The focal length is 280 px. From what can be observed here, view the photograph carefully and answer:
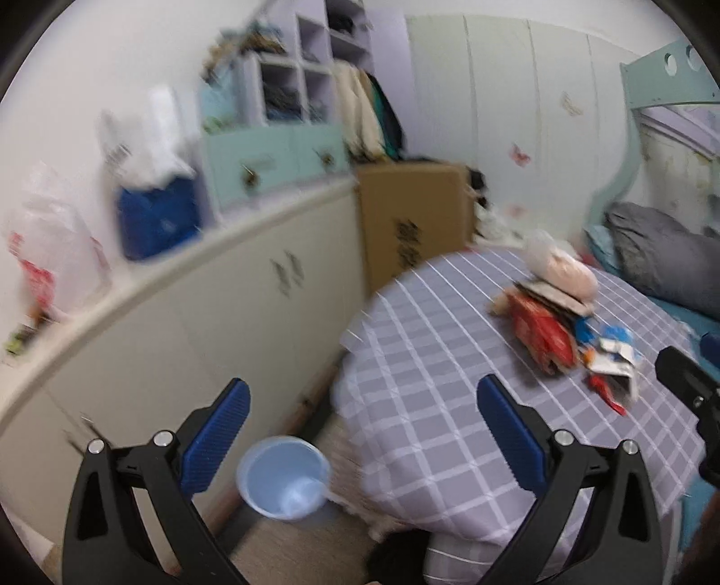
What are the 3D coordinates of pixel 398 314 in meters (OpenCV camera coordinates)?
(0.050, 0.020, 0.384)

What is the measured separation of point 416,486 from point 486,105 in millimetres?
1792

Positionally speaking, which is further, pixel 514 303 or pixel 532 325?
pixel 514 303

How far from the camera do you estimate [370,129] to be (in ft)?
3.720

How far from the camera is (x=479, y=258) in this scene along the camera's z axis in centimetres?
51.3

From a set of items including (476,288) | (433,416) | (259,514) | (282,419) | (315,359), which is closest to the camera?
(433,416)

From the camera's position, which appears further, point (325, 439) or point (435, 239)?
point (435, 239)

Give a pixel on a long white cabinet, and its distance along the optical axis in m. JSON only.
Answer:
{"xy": [203, 315], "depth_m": 0.603}

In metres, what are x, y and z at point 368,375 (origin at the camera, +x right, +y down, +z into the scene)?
(0.007, 0.081, 0.293)

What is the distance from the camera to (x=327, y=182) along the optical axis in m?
1.115

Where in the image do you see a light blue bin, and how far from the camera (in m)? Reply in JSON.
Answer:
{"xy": [284, 477], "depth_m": 0.732}

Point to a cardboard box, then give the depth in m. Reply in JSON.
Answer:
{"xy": [414, 216], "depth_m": 1.089}

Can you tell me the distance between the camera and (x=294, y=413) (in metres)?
1.006

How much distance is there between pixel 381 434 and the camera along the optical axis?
0.229 m

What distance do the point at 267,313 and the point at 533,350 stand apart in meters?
0.739

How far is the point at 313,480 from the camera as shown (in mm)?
771

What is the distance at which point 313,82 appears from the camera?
3.316 feet

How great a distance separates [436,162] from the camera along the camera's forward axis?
1.433 meters

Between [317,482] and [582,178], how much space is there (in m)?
2.033

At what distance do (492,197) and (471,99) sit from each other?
2.095ft
